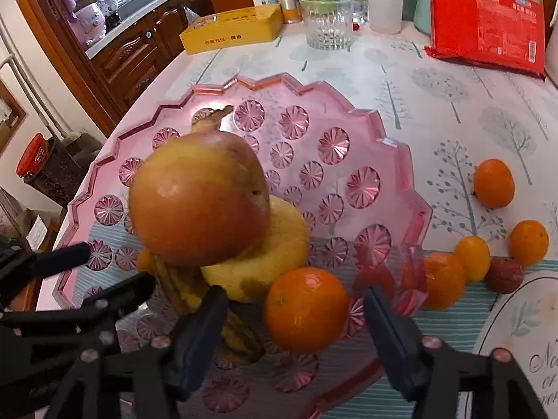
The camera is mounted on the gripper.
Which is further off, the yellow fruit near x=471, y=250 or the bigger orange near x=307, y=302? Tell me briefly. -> The yellow fruit is the more distant one.
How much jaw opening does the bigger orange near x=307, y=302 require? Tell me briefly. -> My estimate is 4.1 centimetres.
